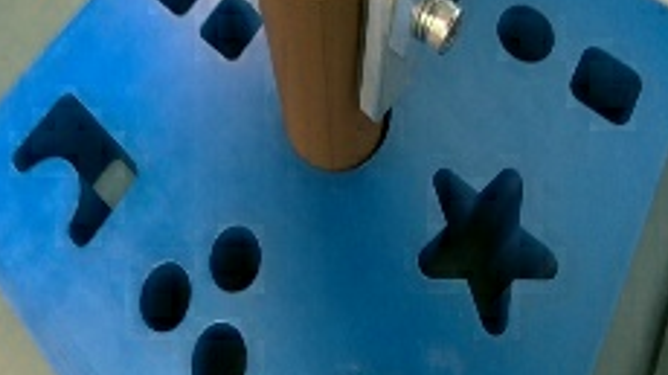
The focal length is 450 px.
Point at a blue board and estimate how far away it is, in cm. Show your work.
Location: (323, 289)
Edges: (9, 95), (615, 307)
Size in pixels = √((615 − 9)² + (307 − 95)²) = 642 px
Actual size ≈ 24.4 cm
Depth = focal length × actual size / size in pixels = 450 × 24.4 / 642 = 17.1 cm
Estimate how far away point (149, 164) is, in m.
0.18
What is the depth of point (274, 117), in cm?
18.4
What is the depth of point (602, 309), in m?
0.15
